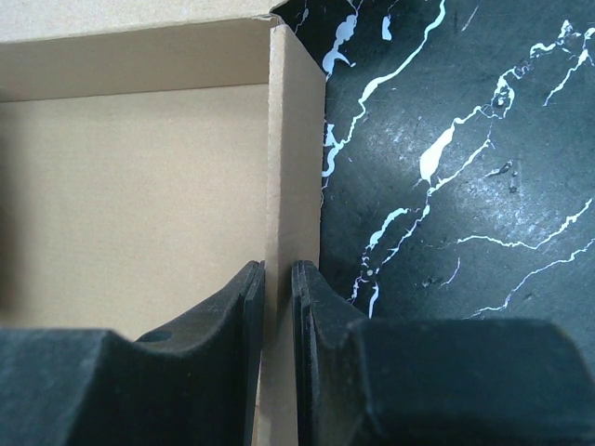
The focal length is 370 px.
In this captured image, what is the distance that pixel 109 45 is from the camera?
0.527 ft

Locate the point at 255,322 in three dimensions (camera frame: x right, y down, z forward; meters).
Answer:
(-0.013, 0.028, 0.106)

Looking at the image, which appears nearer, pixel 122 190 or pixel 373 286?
pixel 373 286

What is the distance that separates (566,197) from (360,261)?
0.094 m

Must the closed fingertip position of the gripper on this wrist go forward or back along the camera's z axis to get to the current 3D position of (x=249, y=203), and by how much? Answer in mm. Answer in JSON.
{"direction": "forward", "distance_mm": 49}

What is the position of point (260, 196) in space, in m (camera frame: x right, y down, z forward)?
(-0.020, -0.016, 0.196)

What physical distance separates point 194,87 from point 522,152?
0.168 m

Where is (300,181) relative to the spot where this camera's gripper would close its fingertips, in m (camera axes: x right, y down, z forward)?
(0.009, -0.035, 0.002)

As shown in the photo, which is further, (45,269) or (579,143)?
(45,269)

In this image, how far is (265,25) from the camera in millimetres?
134

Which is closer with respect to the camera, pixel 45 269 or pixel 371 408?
pixel 371 408

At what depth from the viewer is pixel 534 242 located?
0.161m

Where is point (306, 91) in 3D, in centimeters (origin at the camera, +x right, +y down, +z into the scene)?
(0.3, -5.7, 15.3)

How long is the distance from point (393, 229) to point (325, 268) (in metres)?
0.040

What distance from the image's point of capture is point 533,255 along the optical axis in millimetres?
161

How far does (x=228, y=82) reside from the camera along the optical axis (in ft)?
0.627

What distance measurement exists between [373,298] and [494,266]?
2.29 inches

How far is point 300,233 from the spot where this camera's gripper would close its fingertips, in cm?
1.7

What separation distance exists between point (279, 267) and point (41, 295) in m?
0.217

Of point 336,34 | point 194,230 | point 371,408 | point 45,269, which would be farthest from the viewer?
point 45,269

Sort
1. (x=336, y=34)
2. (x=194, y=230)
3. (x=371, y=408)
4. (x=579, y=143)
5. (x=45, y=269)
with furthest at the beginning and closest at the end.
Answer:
(x=45, y=269) → (x=194, y=230) → (x=336, y=34) → (x=579, y=143) → (x=371, y=408)

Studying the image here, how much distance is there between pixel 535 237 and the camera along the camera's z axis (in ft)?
0.526

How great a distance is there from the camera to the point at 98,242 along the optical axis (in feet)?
0.773

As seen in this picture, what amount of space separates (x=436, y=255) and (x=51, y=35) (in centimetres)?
19.9

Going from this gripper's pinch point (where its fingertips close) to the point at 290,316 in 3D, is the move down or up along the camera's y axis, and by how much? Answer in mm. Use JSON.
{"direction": "down", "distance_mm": 19}

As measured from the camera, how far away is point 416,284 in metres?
0.178

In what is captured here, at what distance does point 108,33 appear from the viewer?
0.151 meters
